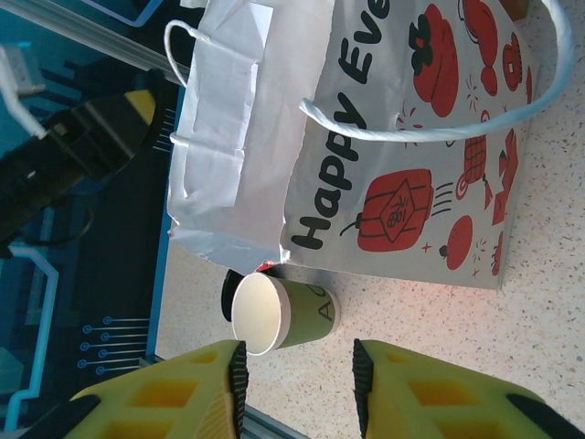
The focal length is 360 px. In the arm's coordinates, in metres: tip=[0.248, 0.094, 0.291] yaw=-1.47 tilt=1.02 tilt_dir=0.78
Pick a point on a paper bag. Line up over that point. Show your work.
Paper bag: pixel (385, 138)
Spot straight below the gripper: (555, 330)
Gap right in the image ≈ 0.000 m
Gap up in the image ≈ 0.082 m
Image right, in the arm's axes = (cos(yaw), sin(yaw)) = (cos(-1.47), sin(-1.47)) = (0.101, -0.995)
Image up, in the arm's axes = (-sin(yaw), cos(yaw)) = (0.995, 0.101)
Move = gap right · image right + gap up · image up = 0.000 · (0.101, -0.995) + 0.082 · (0.995, 0.101) = (0.082, 0.008) m
Goal = tip + move = (0.248, 0.094) + (0.082, 0.008) = (0.330, 0.102) m
Length of the move = √(0.082² + 0.008²) = 0.082 m
Lined up before moving (within 0.02 m)? 0.082 ≥ 0.02, so no
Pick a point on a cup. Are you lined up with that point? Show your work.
Cup: pixel (282, 314)
Spot straight below the gripper: (555, 330)
Gap right in the image ≈ -0.205 m
Gap up in the image ≈ 0.018 m
Image right, in the arm's axes = (cos(yaw), sin(yaw)) = (cos(-1.47), sin(-1.47)) = (0.101, -0.995)
Image up, in the arm's axes = (-sin(yaw), cos(yaw)) = (0.995, 0.101)
Move = gap right · image right + gap up · image up = -0.205 · (0.101, -0.995) + 0.018 · (0.995, 0.101) = (-0.003, 0.206) m
Goal = tip + move = (0.248, 0.094) + (-0.003, 0.206) = (0.245, 0.300) m
Length of the move = √((-0.003)² + 0.206²) = 0.206 m
Lined up (within 0.02 m)? 0.206 ≥ 0.02, so no
